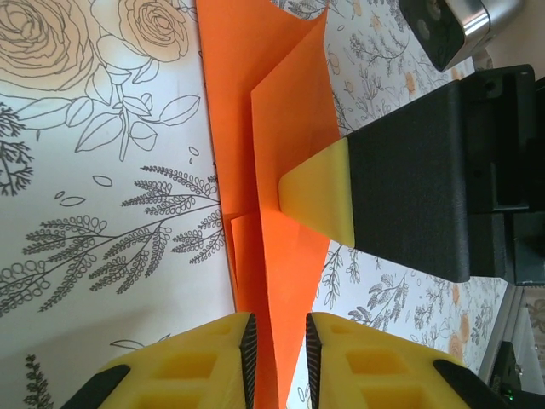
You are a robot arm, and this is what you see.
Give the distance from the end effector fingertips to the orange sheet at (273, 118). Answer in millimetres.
approx. 86 mm
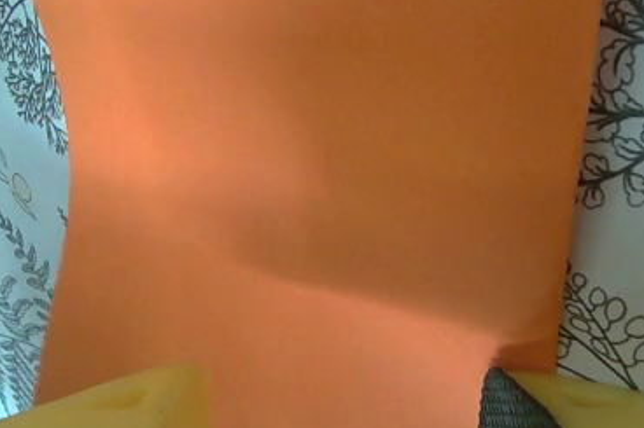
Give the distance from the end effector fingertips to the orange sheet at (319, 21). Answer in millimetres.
approx. 50 mm
